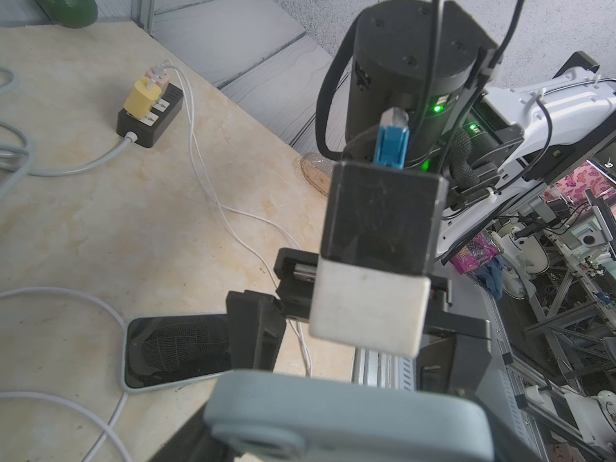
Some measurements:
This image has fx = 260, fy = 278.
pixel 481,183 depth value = 21 cm.
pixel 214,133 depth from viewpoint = 56 cm.
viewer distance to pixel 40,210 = 32 cm.
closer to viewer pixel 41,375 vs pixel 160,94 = Pixel 41,375.
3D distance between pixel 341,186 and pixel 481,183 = 19 cm.
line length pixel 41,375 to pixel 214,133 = 43 cm.
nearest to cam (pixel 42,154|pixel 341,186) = Pixel 341,186.
